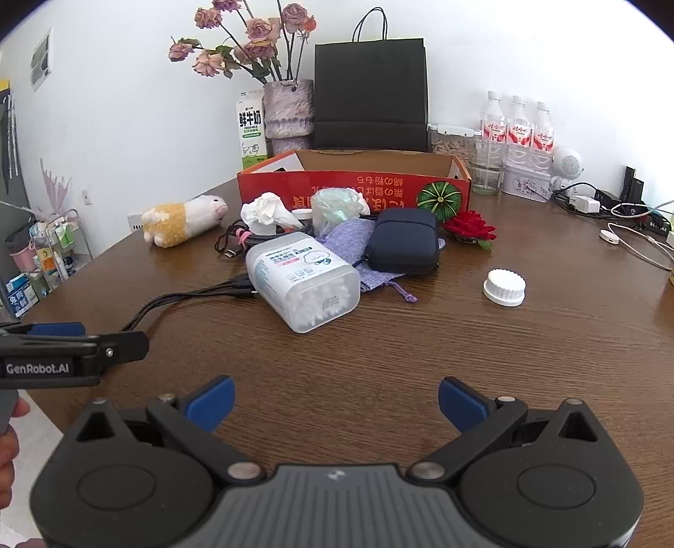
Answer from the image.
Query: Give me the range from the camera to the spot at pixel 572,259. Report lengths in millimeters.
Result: 327 mm
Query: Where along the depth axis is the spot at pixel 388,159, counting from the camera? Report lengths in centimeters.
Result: 56.2 cm
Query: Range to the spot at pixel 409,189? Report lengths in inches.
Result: 14.7 in
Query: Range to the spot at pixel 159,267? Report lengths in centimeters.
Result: 34.8 cm
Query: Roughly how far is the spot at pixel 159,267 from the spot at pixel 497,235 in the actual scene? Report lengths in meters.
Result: 0.445 m
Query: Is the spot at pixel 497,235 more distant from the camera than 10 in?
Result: Yes
